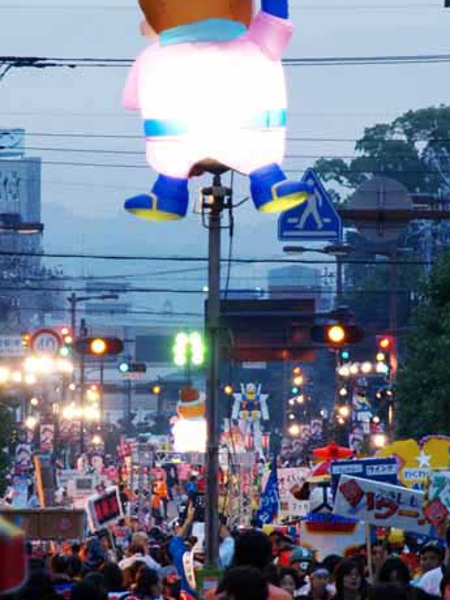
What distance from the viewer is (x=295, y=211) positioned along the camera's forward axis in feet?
62.4

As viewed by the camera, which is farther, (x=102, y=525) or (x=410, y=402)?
(x=410, y=402)

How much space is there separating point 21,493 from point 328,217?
79.1 ft

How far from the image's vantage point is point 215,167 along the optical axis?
14.9 meters

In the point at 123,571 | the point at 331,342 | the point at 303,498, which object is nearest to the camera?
the point at 123,571

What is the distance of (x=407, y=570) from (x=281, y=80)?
12.6ft

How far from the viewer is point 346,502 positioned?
21.3 m

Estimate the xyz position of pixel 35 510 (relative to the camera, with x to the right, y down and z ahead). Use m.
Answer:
(-2.73, 3.04, 29.11)

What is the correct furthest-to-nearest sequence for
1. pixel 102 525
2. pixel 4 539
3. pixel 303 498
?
pixel 303 498 > pixel 102 525 > pixel 4 539

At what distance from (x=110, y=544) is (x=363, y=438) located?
40271 mm

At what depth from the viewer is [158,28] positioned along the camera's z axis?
14.6 meters

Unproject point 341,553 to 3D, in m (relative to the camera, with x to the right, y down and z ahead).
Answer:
(1.63, 3.55, 28.26)

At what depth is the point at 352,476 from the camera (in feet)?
73.1

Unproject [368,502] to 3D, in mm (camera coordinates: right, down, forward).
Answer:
(1516, 2141, 21325)

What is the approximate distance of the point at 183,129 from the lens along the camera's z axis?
48.2 ft

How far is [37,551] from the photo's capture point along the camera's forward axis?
36.1m

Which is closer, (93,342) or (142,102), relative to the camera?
(142,102)

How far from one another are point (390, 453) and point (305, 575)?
23.9 ft

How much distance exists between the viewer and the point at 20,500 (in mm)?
41671

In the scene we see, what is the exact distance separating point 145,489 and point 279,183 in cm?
5420

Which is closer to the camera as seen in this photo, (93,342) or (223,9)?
(223,9)

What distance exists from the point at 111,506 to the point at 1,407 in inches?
778

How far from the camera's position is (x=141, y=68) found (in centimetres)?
1471
